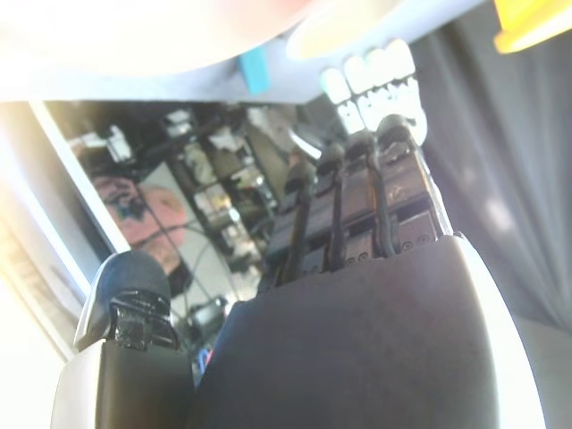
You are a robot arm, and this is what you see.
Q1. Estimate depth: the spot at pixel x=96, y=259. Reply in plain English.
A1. Roughly 41.9 cm from the viewpoint.

